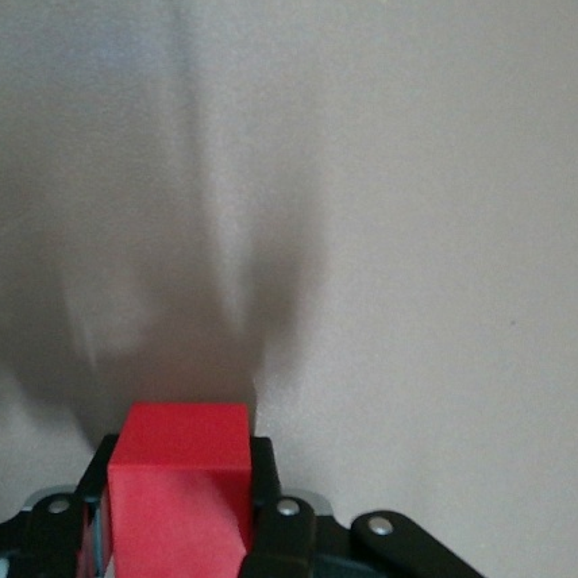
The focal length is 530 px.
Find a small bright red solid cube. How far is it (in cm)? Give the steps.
Pixel: (181, 461)
Opposite edges: (110, 494), (250, 494)
Span in pixels = 250 - 110 = 140 px
True span ~ 3.5 cm
Depth = focal length * true span / span in pixels = 530 * 3.5 / 140 = 13.2 cm
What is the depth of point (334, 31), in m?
0.146
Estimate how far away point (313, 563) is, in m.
0.101
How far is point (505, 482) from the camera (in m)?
0.194
